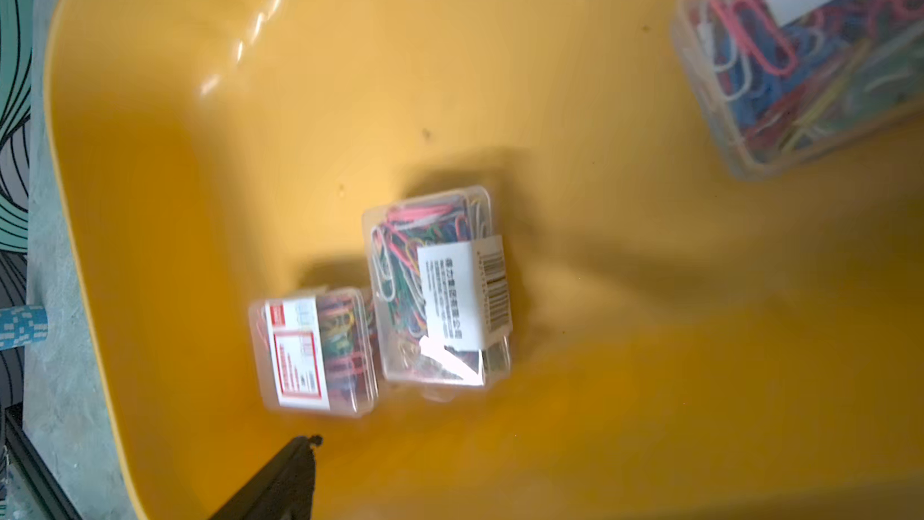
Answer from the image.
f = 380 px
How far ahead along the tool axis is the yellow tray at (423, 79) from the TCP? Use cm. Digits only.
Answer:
10.5
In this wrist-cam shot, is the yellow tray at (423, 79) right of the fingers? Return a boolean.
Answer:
false
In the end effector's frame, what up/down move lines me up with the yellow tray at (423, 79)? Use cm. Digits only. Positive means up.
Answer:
7.5
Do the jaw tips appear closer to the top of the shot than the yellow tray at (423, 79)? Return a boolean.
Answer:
false
